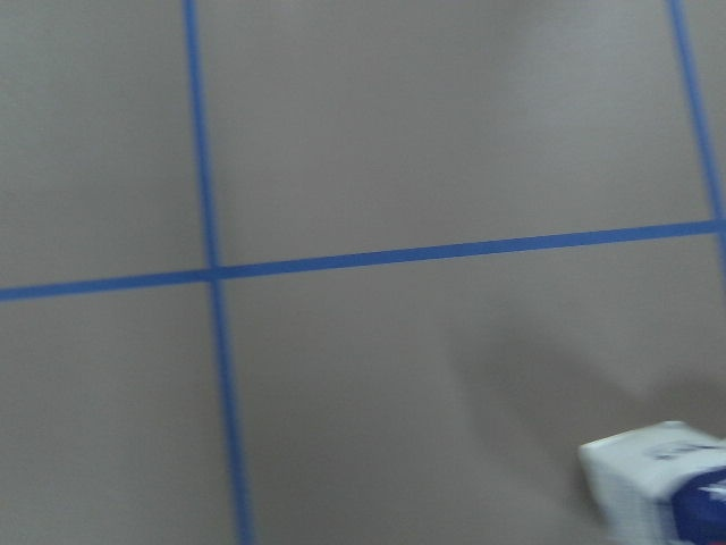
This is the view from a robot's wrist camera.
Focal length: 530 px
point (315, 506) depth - 40 cm.
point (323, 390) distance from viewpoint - 41 cm.
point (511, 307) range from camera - 40 cm.
